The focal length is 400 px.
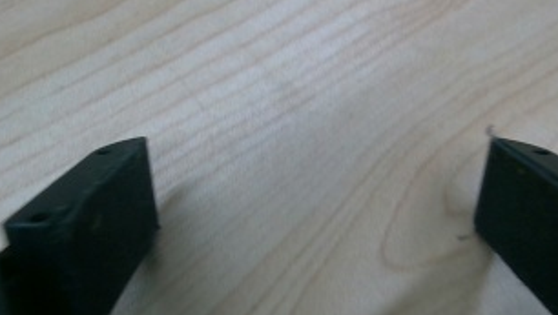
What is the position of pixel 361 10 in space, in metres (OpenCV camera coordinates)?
(0.027, -0.047, 0.127)

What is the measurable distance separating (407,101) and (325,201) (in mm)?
39

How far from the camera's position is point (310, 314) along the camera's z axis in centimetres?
9.3

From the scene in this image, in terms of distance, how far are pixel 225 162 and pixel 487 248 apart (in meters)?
0.072

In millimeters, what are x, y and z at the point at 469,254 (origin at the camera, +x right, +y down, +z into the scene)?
(48, 24, 97)

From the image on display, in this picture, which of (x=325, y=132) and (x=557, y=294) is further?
(x=325, y=132)

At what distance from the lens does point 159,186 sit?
4.17 inches

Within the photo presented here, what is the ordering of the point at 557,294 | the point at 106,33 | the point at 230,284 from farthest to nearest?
the point at 106,33
the point at 230,284
the point at 557,294

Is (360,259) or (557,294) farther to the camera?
(360,259)

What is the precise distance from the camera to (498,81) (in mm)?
116

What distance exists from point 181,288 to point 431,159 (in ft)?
0.241

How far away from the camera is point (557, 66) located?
0.388ft

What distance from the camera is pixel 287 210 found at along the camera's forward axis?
0.103 metres

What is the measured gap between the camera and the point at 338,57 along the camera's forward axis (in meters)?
0.120

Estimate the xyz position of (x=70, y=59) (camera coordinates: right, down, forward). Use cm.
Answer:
(-6.3, -3.0, 12.1)

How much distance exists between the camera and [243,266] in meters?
0.097

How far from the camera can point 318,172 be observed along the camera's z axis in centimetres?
10.6

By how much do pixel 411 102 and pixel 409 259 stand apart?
0.045 m

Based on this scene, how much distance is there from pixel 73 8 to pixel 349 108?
0.093 metres

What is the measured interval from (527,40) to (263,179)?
94 mm

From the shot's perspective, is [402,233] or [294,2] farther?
[294,2]

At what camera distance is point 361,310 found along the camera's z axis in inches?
3.65

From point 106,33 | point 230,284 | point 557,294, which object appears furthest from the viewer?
point 106,33
